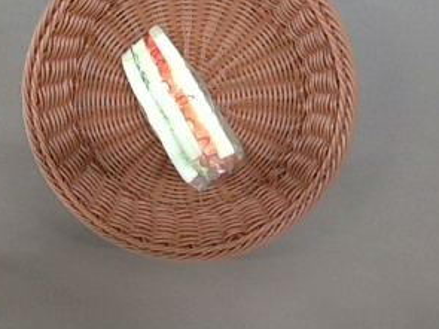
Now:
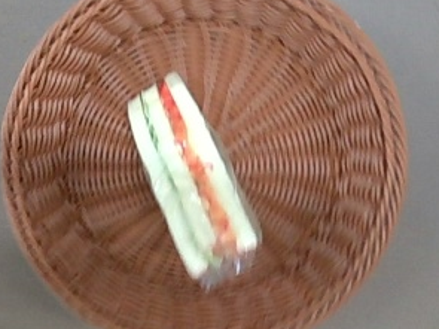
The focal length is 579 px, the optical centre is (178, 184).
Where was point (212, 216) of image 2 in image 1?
[196, 135]
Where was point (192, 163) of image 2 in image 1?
[177, 95]
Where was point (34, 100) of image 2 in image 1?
[45, 62]
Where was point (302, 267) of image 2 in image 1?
[282, 176]
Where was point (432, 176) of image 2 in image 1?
[384, 88]
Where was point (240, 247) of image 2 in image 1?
[221, 157]
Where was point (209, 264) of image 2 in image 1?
[198, 172]
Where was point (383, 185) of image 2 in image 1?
[338, 99]
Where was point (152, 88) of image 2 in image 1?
[140, 41]
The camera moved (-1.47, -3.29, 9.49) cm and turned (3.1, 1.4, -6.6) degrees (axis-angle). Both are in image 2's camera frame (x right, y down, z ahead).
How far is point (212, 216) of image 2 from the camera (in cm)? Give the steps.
Same point in image 1: (196, 135)
Lens distortion: small
Corrected for the turn = (196, 135) rotated by (-3.1, -1.4, 6.6) degrees = (186, 168)
Parallax in y = 168 − 216 = -48 px
Pixels from centre = 168 − 184 = -16 px
Depth = (focal length × move down − pixels from centre × move ahead) / parallax = (579 × (-3.29) − (-16) × 9.49) / (-48) = (-1904.91 − (-151.84)) / (-48) = -1753.07 / (-48) = 36.5 cm
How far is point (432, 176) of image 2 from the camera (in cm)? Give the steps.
Same point in image 1: (384, 88)
Lens distortion: small
Corrected for the turn = (384, 88) rotated by (-3.1, -1.4, 6.6) degrees = (375, 144)
Parallax in x = 375 − 432 = -57 px
Pixels from centre = 375 − 178 = 197 px
Depth = (focal length × move right − pixels from centre × move ahead) / parallax = (579 × (-1.47) − 197 × 9.49) / (-57) = (-851.13 − 1869.53) / (-57) = -2720.66 / (-57) = 47.7 cm
